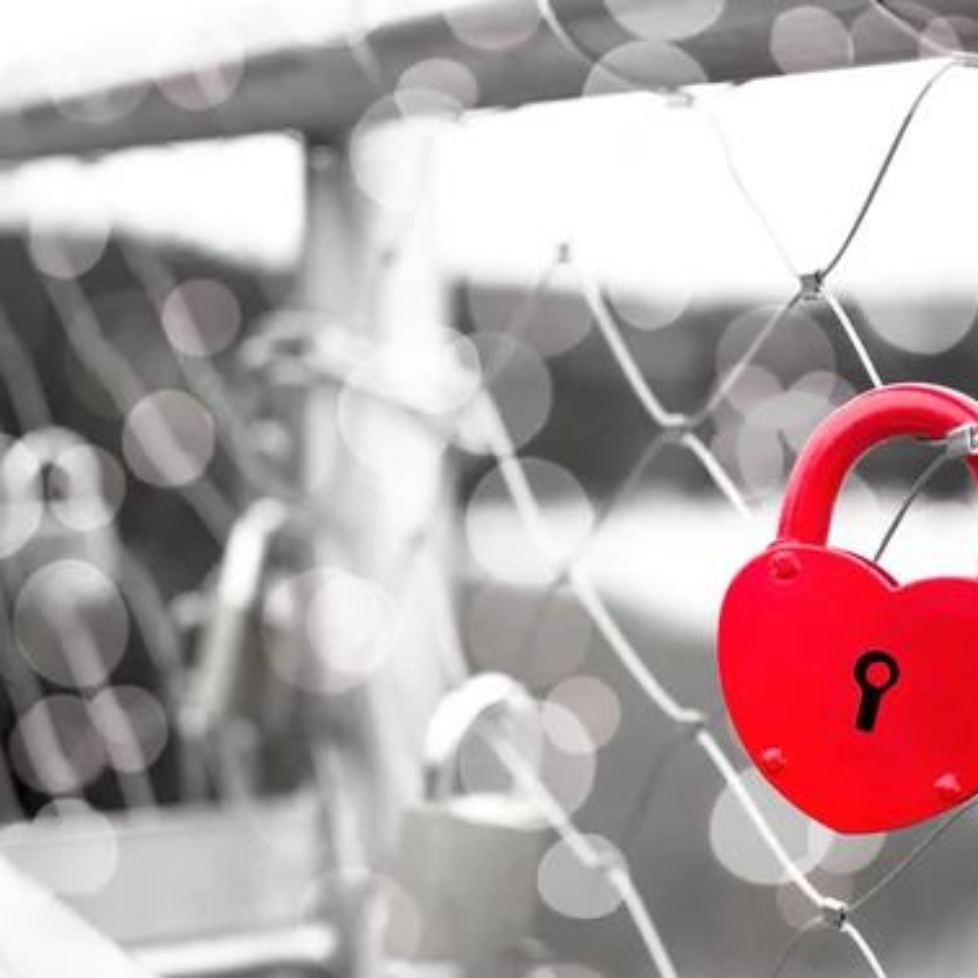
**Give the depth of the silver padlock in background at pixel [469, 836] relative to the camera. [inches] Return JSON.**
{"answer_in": 23.0}

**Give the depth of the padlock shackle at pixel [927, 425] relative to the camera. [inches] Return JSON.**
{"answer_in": 16.5}

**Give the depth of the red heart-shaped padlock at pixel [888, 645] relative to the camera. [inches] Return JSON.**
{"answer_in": 16.5}

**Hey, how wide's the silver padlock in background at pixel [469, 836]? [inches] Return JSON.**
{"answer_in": 1.4}

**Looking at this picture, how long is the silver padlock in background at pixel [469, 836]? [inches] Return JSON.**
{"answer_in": 2.7}

